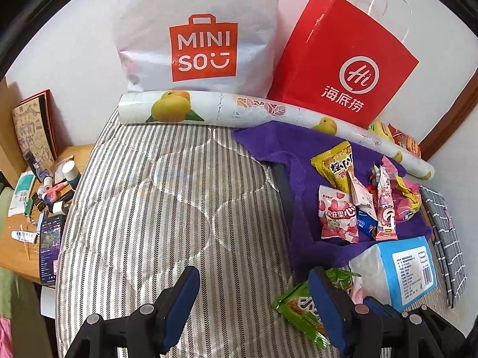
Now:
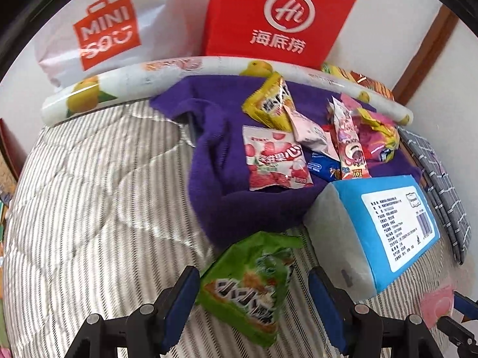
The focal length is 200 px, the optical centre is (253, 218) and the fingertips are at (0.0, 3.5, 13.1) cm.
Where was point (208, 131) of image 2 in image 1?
[293, 182]
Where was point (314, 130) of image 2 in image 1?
[365, 195]
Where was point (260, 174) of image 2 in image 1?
[329, 227]
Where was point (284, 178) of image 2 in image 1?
[342, 232]
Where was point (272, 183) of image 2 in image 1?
[335, 235]
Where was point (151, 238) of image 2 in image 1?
[249, 264]
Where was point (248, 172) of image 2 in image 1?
[319, 223]
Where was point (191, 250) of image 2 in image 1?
[279, 276]
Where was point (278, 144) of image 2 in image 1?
[340, 203]
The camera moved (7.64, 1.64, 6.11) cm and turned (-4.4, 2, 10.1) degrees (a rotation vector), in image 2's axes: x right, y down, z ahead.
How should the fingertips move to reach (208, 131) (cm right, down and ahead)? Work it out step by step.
Match in image 1: (293, 182)
Lens distortion: too large to triangulate
Estimated depth ≈ 17.4 cm
Right of the camera ≈ -4.4 cm
Down from the camera ≈ -8.3 cm
Offset = (right, down, depth) − fingertips = (-4.4, -8.3, 17.4) − (0.0, 3.5, 13.1) = (-4.4, -11.8, 4.3) cm
Is that point where the fingertips would close? no
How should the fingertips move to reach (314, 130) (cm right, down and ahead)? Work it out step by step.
Match in image 1: (365, 195)
Lens distortion: too large to triangulate
Estimated depth ≈ 18.9 cm
Right of the camera ≈ 6.3 cm
Down from the camera ≈ -9.3 cm
Offset = (right, down, depth) − fingertips = (6.3, -9.3, 18.9) − (0.0, 3.5, 13.1) = (6.3, -12.8, 5.8) cm
Is that point where the fingertips would close? no
